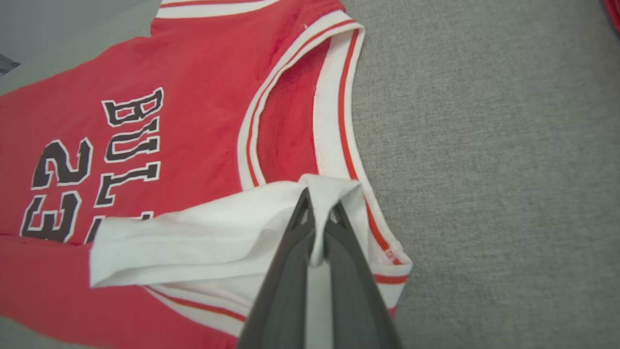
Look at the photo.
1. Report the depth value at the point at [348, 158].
Roughly 0.128 meters.
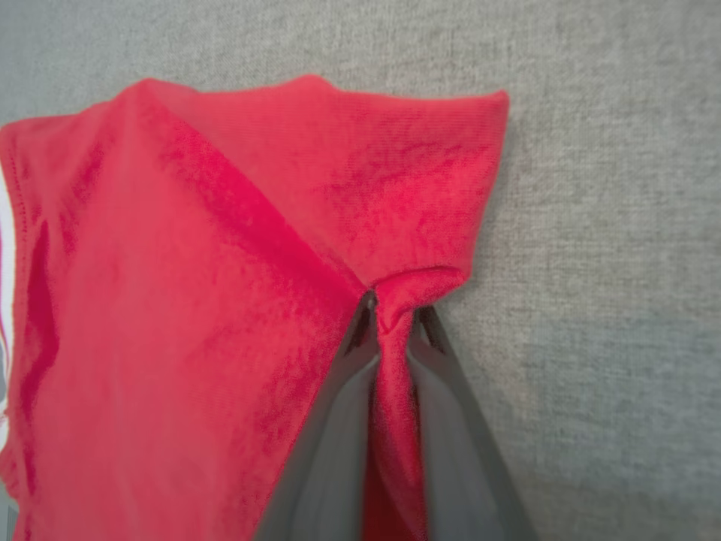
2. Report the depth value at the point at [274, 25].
Roughly 0.131 meters.
